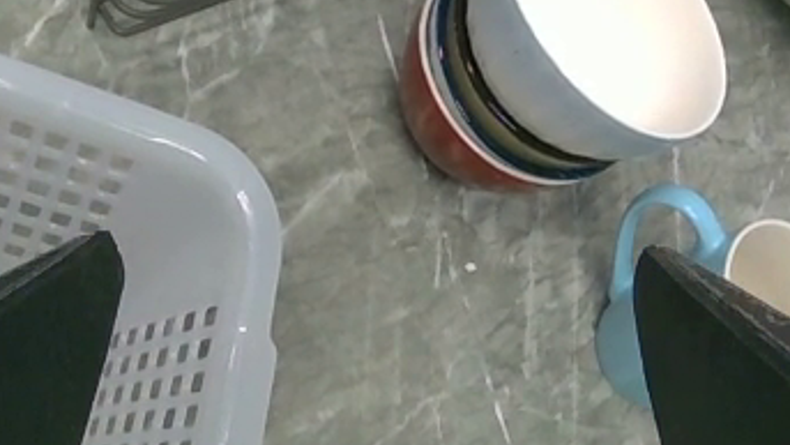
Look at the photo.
Which of left or right would make the claim 'the light blue mug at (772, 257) isn't on the gripper's ___' the truth, judging by the camera view? Left
Stitching this image onto the left end of a panorama, would the light blue mug sit nearer the stitch line than the far edge? Yes
